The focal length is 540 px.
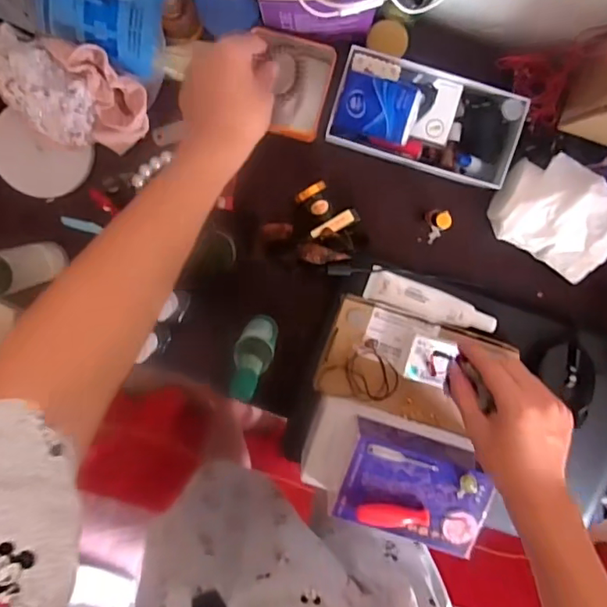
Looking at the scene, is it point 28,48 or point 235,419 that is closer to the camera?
point 28,48

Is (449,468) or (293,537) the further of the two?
(293,537)

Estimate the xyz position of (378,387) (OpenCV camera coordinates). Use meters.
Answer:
(0.082, 0.088, 0.597)

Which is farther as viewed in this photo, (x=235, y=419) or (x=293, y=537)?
(x=235, y=419)

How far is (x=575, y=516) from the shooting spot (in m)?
0.422

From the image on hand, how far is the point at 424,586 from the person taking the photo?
23.19 inches

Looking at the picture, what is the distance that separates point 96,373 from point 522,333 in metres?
0.474

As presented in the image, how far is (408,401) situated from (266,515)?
23.0 centimetres

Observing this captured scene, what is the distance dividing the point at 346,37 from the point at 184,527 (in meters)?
0.619

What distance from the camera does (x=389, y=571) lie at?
0.590m

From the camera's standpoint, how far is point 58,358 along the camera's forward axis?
31.3cm

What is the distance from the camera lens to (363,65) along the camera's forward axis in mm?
524

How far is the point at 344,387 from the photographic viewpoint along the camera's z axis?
1.950 ft

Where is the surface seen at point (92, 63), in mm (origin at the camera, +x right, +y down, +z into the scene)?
(-202, -231, 505)

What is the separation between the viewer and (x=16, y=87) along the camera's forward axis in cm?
52.3

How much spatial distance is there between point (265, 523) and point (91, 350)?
16.46 inches

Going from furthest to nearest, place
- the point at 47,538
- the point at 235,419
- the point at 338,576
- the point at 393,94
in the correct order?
the point at 235,419
the point at 338,576
the point at 393,94
the point at 47,538

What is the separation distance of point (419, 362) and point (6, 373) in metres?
0.391

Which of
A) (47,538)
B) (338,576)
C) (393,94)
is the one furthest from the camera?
(338,576)

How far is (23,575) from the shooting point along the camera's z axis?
0.747 feet

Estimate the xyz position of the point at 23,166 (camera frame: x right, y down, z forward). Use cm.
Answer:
(-31.3, -15.5, 60.2)

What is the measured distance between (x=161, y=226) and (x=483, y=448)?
1.032 feet

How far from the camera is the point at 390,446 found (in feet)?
1.764
